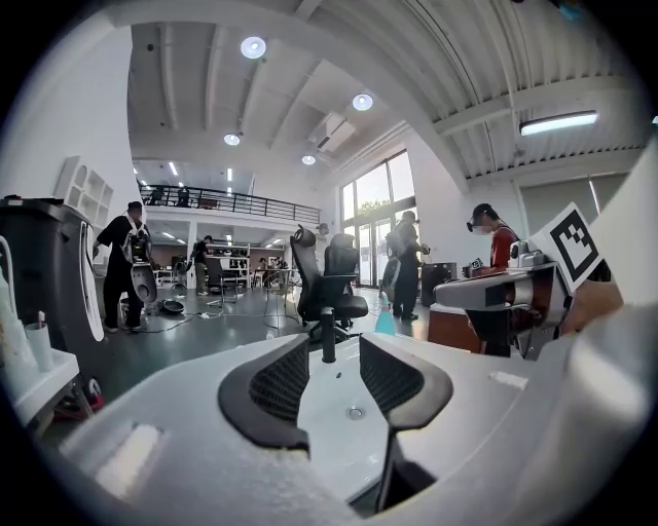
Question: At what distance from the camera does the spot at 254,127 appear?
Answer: 4311 millimetres

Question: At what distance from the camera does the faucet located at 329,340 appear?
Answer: 450 millimetres

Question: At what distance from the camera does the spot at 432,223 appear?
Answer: 3269 millimetres

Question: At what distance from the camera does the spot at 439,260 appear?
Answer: 3105 millimetres

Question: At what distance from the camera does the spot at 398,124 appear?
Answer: 3433 millimetres

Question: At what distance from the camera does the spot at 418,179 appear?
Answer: 3495 millimetres

